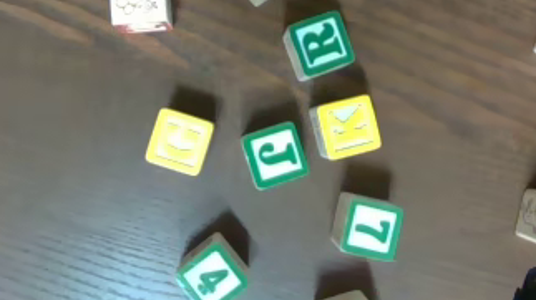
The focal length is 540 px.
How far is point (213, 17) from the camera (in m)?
0.322
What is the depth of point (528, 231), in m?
0.313
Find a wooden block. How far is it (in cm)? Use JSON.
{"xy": [211, 269], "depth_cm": 28.8}
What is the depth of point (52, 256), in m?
0.314
